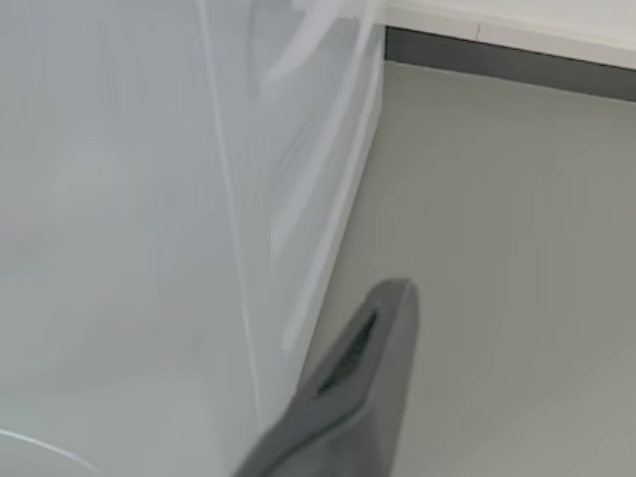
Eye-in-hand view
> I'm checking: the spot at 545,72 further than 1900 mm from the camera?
No
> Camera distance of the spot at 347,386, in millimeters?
90 mm
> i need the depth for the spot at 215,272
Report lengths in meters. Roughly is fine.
0.33 m
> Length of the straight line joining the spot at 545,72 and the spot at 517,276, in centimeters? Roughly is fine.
33 cm
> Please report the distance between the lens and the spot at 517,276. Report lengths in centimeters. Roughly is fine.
64 cm
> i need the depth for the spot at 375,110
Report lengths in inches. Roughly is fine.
30 in
